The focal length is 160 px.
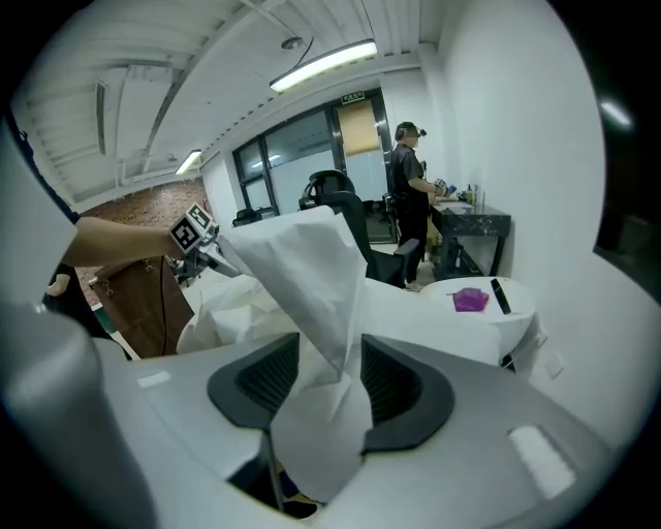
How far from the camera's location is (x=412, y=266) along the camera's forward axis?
4.969 feet

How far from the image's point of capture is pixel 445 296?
0.756 m

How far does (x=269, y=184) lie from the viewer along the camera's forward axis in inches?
123.27

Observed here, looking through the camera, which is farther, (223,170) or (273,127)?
(223,170)

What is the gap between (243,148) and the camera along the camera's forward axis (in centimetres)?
296.9

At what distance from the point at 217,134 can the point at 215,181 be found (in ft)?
4.148

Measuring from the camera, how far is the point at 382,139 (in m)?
2.032

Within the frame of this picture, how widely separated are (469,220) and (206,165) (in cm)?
546.2

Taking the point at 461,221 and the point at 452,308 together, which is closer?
the point at 452,308

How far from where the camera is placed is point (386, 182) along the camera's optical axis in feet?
7.677

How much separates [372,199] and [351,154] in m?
0.854

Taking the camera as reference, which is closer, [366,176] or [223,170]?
[366,176]

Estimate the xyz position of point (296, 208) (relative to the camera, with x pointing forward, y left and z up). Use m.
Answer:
(3.180, 0.713, 1.104)

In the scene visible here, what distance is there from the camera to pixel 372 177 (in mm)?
2389

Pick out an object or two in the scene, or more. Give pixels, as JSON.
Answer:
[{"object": "cloth", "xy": [310, 269]}]

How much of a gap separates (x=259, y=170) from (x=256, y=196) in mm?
630

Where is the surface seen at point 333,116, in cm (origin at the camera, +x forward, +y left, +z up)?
(207.0, -4.0, 241.2)

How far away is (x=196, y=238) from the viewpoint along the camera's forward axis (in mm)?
268
